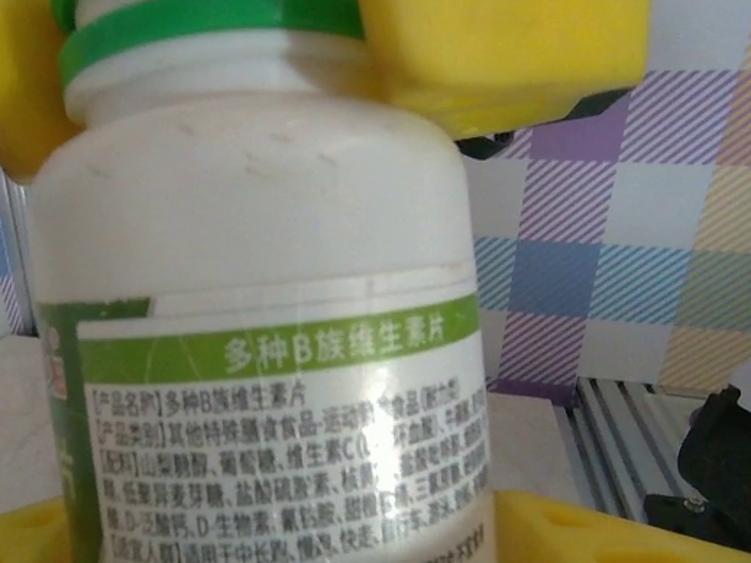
> Exercise: find the lateral displacement from the fingertips to the cap located at column 198, row 18. Measure in mm.
9 to the left
> displacement to the white pill bottle located at column 272, row 319, fingertip origin, gripper axes
Measure in mm.
3 to the left, then 50 up, then 24 back
> What is the depth value of the cap located at column 198, row 18, in mm? Number only.
49
